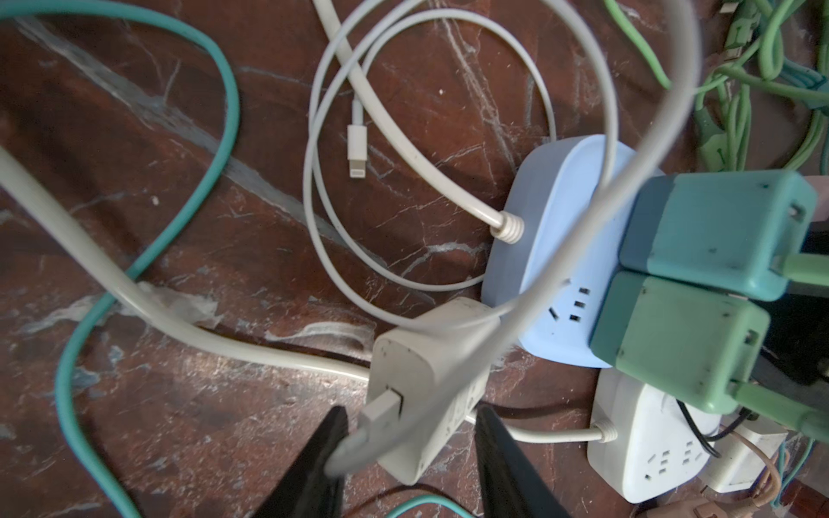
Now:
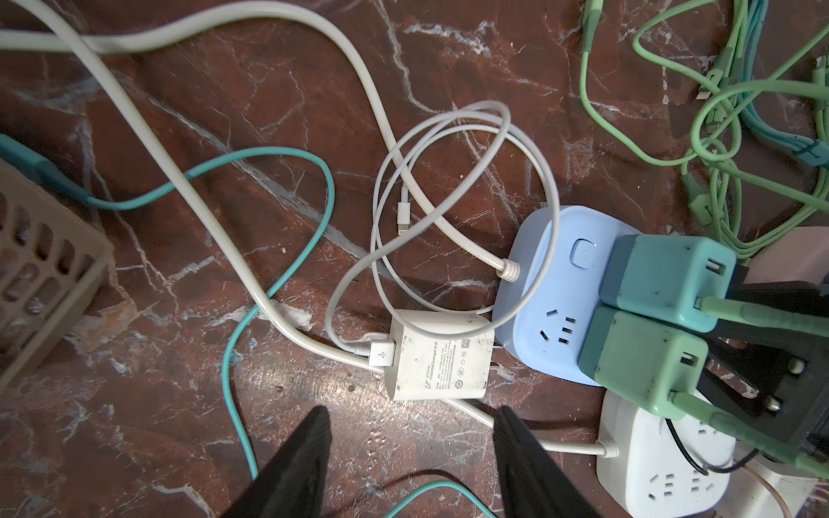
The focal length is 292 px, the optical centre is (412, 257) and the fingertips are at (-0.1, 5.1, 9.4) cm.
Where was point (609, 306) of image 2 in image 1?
[634, 271]
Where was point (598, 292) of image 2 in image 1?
[617, 253]
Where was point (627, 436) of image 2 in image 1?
[628, 417]
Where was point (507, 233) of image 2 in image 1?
[500, 179]
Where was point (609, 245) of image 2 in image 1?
[634, 191]
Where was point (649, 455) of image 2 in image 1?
[649, 435]
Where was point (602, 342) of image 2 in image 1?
[626, 319]
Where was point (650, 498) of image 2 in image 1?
[646, 479]
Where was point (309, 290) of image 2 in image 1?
[209, 265]
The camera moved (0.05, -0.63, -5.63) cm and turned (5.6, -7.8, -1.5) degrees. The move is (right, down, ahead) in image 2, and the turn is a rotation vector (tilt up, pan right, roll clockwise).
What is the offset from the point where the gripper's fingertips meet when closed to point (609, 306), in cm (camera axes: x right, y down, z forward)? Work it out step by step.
In image 1: (634, 271)
Lens distortion: small
With the camera's turn undone = (634, 271) rotated by (-5.6, 7.8, 1.5) degrees = (707, 311)
Disparity in x = 707 - 609 = 98 px
Pixels from centre = 707 - 412 = 295 px
Depth = (focal length * move right - pixels from centre * move ahead) / disparity = (292 * 0.05 - 295 * (-5.63)) / 98 = (14.6 - (-1660.85)) / 98 = 1675.45 / 98 = 17.1 cm
Right of the camera: about 11.6 cm
Down from the camera: about 2.7 cm
Offset = (right, down, depth) - fingertips = (11.6, 2.7, 17.1) - (-0.1, 5.1, 9.4) = (11.7, -2.4, 7.7) cm
Would the fingertips close on that exact spot? no
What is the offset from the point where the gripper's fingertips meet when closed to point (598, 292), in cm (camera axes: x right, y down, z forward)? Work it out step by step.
In image 1: (617, 253)
Lens distortion: small
With the camera's turn undone = (617, 253) rotated by (-5.6, 7.8, 1.5) degrees = (684, 289)
Disparity in x = 684 - 598 = 86 px
Pixels from centre = 684 - 412 = 272 px
Depth = (focal length * move right - pixels from centre * move ahead) / disparity = (292 * 0.05 - 272 * (-5.63)) / 86 = (14.6 - (-1531.36)) / 86 = 1545.96 / 86 = 18.0 cm
Right of the camera = (x - centre x) * depth / focal length = (598 - 412) * 18.0 / 292 = 11.5 cm
Down from the camera = (y - centre y) * depth / focal length = (292 - 257) * 18.0 / 292 = 2.2 cm
Offset = (right, down, depth) - fingertips = (11.5, 2.2, 18.0) - (-0.1, 5.1, 9.4) = (11.6, -2.9, 8.6) cm
Would the fingertips close on that exact spot? no
